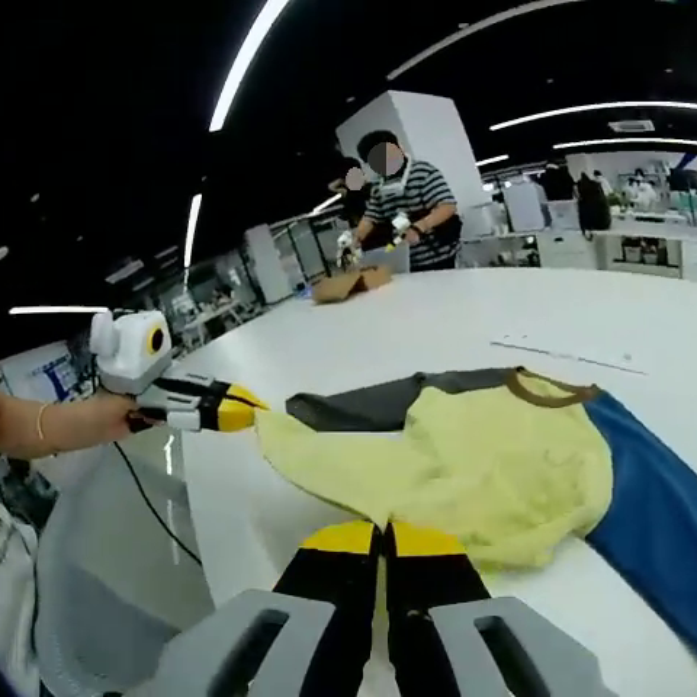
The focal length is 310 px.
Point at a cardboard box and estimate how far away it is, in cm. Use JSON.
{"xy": [333, 289], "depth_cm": 136.3}
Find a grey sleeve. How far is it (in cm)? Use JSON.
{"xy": [375, 407], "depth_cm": 46.9}
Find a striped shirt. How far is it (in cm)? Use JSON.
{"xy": [427, 189], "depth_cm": 133.1}
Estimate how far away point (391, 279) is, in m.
1.397
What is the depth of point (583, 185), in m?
1.524
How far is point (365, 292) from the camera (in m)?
1.347
